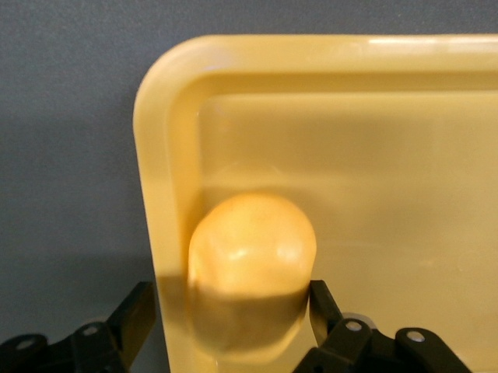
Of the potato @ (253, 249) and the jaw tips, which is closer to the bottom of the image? The jaw tips are nearer the bottom of the image than the potato @ (253, 249).
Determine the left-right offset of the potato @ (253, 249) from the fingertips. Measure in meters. Should be 0.011 meters right.
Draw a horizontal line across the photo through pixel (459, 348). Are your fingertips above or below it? In the photo, the fingertips are above pixel (459, 348).
